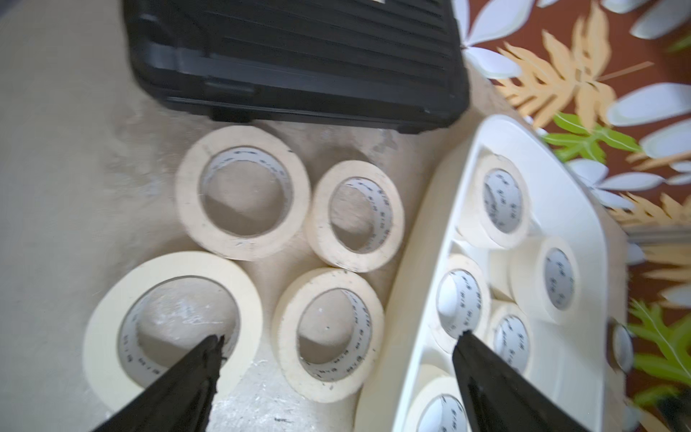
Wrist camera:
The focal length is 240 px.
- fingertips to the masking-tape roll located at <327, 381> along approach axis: 0.074m
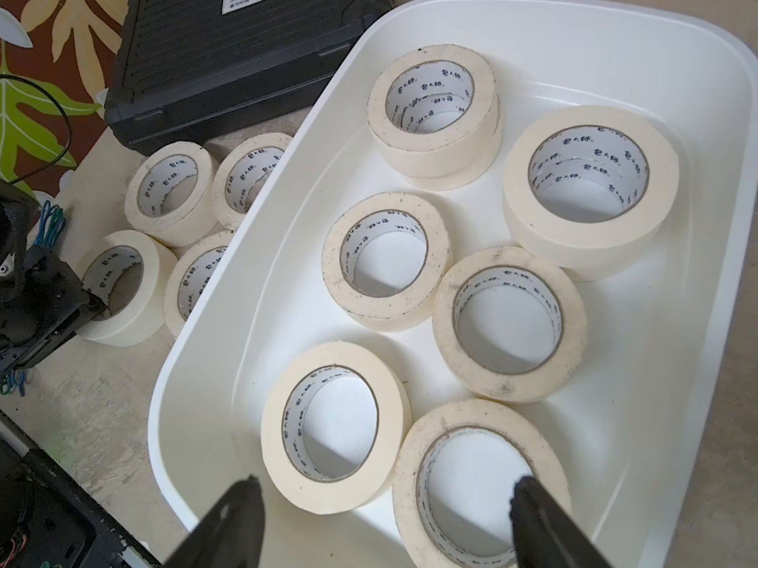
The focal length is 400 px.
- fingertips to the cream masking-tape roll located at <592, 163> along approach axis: 0.290m
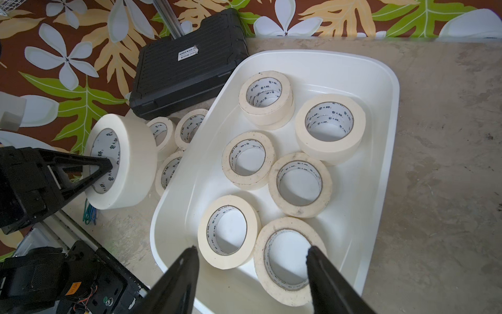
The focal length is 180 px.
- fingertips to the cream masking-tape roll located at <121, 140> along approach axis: 0.139m
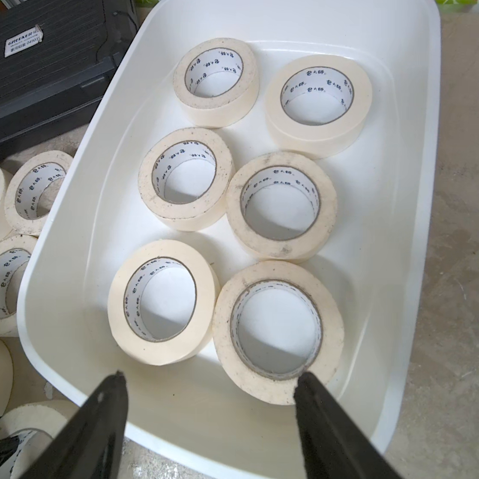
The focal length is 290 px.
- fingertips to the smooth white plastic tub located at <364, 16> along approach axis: 0.339m
